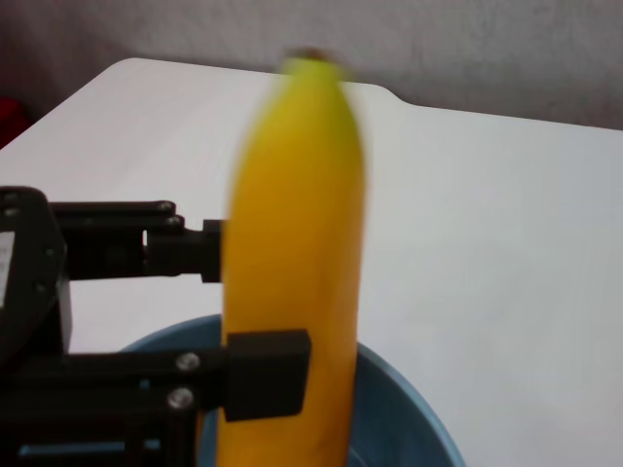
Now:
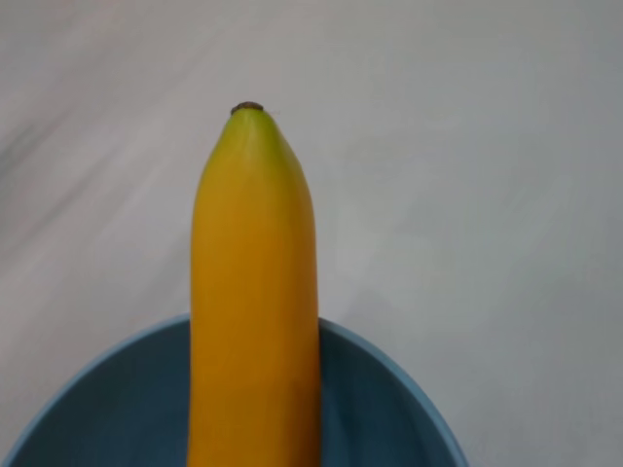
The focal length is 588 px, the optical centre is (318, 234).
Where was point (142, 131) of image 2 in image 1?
[178, 300]
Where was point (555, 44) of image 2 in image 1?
[540, 241]
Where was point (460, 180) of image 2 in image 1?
[460, 368]
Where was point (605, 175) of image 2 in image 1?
[587, 373]
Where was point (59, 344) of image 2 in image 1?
out of view
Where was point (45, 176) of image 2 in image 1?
[89, 340]
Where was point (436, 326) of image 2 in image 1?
out of view
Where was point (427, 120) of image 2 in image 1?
[430, 306]
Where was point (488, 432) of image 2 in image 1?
out of view
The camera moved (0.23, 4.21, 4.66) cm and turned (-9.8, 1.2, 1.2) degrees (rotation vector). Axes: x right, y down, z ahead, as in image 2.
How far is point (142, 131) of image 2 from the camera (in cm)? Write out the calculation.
Match in image 1: (178, 300)
Lens distortion: small
With the camera's turn undone = (178, 300) rotated by (9.8, -1.2, -1.2) degrees = (166, 202)
Shift in y = 202 − 131 = 71 px
Pixels from centre = 202 − 234 = -32 px
Depth = (focal length × move down − pixels from centre × move ahead) ÷ shift = (588 × 4.21 − (-32) × 4.66) ÷ 71 = (2475.48 − (-149.12)) ÷ 71 = 2624.6 ÷ 71 = 37.0 cm
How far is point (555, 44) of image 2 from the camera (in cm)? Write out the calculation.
Match in image 1: (540, 241)
Lens distortion: small
With the camera's turn undone = (540, 241) rotated by (9.8, -1.2, -1.2) degrees = (528, 135)
Shift in y = 135 − 44 = 91 px
Pixels from centre = 135 − 234 = -99 px
Depth = (focal length × move down − pixels from centre × move ahead) ÷ shift = (588 × 4.21 − (-99) × 4.66) ÷ 91 = (2475.48 − (-461.34)) ÷ 91 = 2936.82 ÷ 91 = 32.3 cm
